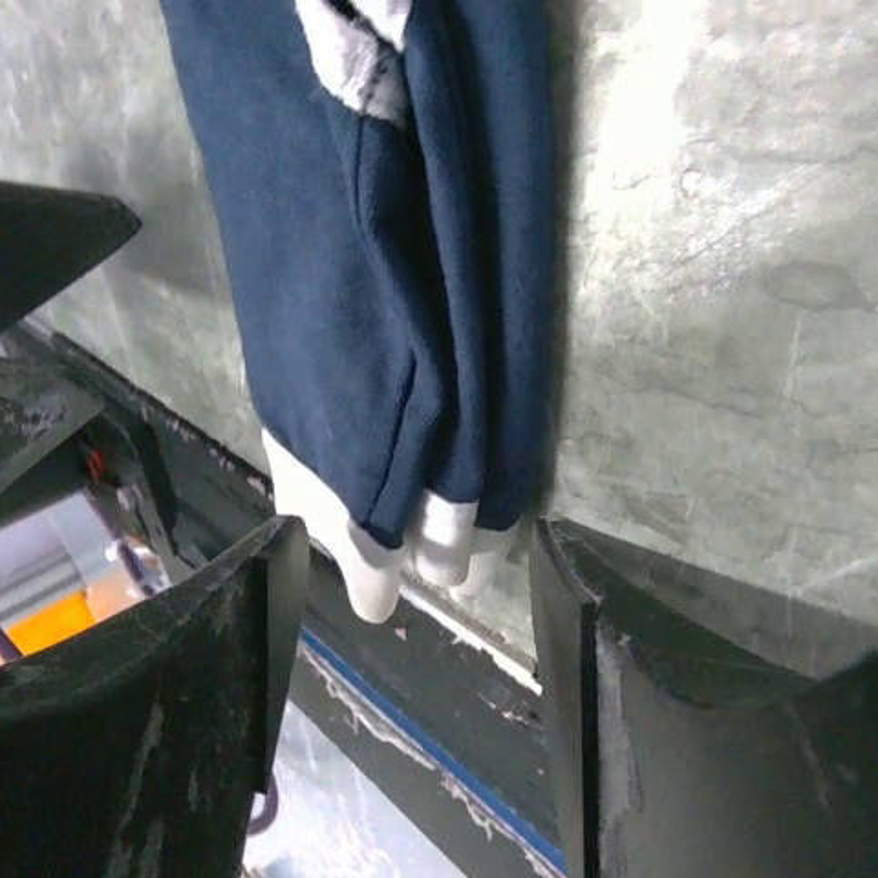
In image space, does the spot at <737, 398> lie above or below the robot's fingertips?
above
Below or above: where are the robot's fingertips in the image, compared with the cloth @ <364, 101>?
below
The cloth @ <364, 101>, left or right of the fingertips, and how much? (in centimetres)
left by 0.6 cm
